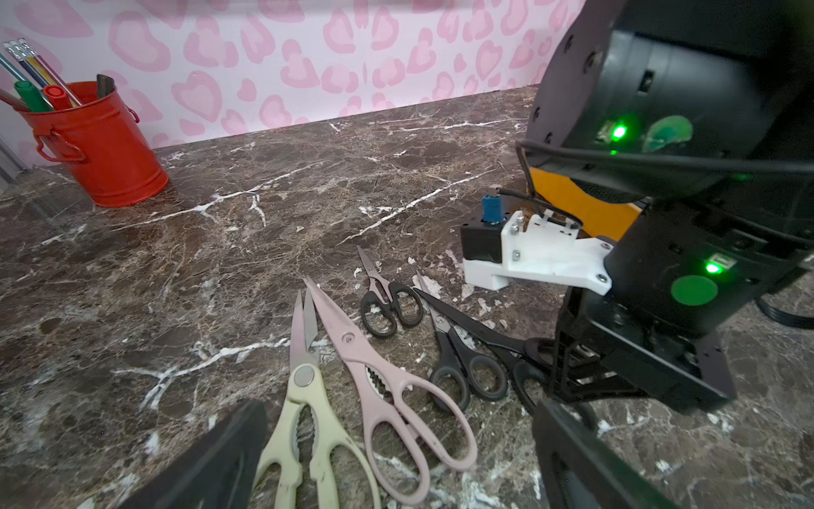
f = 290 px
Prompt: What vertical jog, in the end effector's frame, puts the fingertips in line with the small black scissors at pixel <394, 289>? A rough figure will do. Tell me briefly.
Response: Move 7 centimeters down.

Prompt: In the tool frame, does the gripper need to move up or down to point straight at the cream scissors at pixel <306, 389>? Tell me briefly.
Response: Move the gripper down.

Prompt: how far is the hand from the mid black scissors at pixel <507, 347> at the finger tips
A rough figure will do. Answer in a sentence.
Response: The separation between the fingertips and the mid black scissors at pixel <507, 347> measures 18 centimeters.

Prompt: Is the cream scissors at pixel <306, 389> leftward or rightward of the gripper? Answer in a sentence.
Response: Relative to the end effector, the cream scissors at pixel <306, 389> falls on the left.

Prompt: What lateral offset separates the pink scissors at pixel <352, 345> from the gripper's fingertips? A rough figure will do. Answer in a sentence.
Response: Seen from the wrist camera, the pink scissors at pixel <352, 345> are offset from the fingertips by 4 centimeters left.

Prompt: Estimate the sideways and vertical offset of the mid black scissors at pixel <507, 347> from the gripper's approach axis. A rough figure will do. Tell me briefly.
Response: You'd move 10 centimeters right and 9 centimeters down.

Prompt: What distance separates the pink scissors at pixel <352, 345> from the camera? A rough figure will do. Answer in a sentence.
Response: Measured from the camera, the pink scissors at pixel <352, 345> are 25 centimeters away.

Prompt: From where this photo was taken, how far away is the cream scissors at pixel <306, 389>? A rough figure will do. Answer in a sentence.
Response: The cream scissors at pixel <306, 389> are at a depth of 22 centimeters.

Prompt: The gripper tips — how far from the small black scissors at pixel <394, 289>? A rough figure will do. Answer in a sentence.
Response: Distance from the claw tips to the small black scissors at pixel <394, 289> is estimated at 19 centimeters.

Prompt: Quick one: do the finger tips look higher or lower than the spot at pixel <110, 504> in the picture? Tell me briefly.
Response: In the picture, the finger tips appear higher than the spot at pixel <110, 504>.

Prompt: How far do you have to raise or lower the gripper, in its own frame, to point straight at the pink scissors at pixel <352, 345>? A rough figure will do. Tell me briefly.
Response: It's 9 centimeters down.

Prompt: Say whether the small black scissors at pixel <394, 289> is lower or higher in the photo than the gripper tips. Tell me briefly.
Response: The small black scissors at pixel <394, 289> is higher in the photo.

